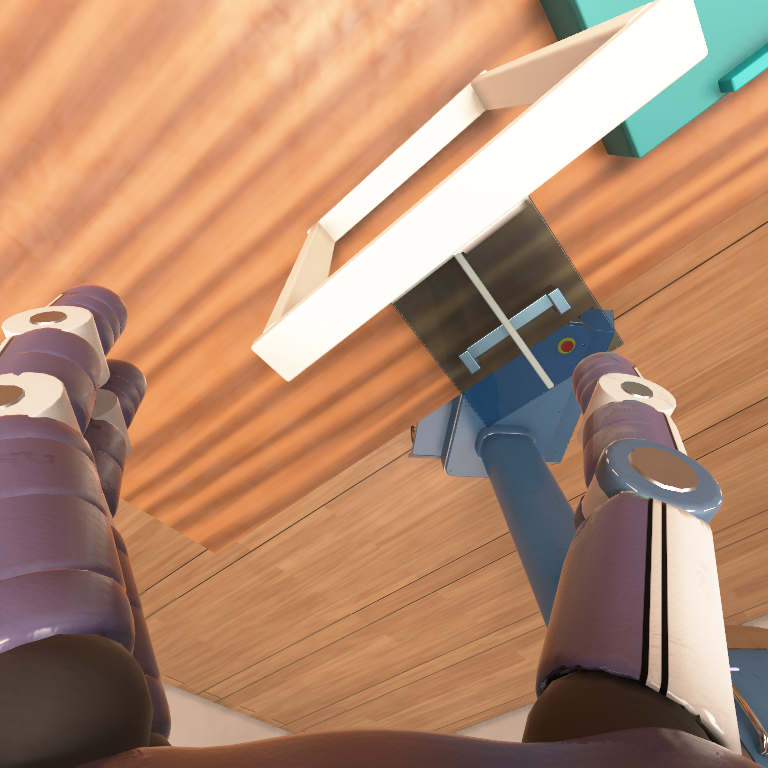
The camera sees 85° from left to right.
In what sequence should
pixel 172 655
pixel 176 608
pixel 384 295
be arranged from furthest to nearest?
pixel 172 655 > pixel 176 608 > pixel 384 295

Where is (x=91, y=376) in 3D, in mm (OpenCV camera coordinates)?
(-60, -2, 86)

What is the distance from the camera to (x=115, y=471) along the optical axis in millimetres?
94

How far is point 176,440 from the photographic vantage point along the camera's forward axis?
0.60m

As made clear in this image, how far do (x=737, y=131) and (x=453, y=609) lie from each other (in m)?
2.34

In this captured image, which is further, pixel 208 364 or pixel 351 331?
pixel 208 364

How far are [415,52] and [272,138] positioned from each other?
0.511 ft

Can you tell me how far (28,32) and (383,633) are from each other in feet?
8.61

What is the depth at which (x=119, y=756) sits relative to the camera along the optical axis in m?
0.03

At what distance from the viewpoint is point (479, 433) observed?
1.27 meters

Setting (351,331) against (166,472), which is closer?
(351,331)

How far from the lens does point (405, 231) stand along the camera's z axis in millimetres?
191

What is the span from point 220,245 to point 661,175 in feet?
1.60

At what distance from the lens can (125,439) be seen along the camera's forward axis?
0.11 meters

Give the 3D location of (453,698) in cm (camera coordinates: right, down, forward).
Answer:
(46.4, 210.0, 280.6)

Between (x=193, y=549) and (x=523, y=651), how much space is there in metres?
2.01

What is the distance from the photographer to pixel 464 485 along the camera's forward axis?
1.77m

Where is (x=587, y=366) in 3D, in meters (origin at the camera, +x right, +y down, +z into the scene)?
(0.061, -0.005, 0.127)

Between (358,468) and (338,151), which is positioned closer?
(338,151)

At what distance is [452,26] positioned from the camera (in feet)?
1.25

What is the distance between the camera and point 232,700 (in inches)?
104.68

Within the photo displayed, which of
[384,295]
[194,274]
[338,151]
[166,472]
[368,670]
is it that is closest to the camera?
[384,295]

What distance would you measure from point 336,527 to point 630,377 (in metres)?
1.89
